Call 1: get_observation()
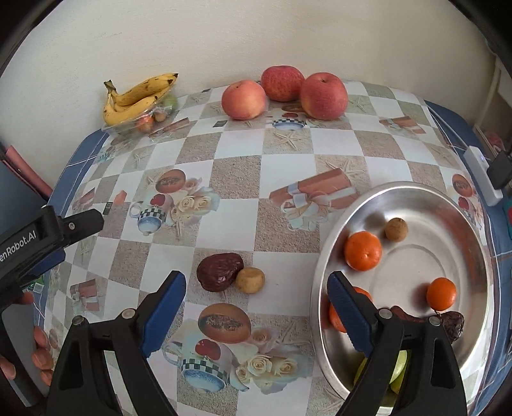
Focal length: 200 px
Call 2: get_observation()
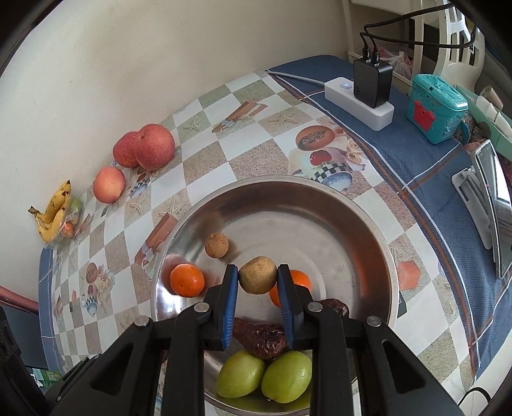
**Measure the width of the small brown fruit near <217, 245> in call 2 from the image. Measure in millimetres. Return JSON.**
{"answer_mm": 25}

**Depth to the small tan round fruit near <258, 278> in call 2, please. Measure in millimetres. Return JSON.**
{"answer_mm": 113}

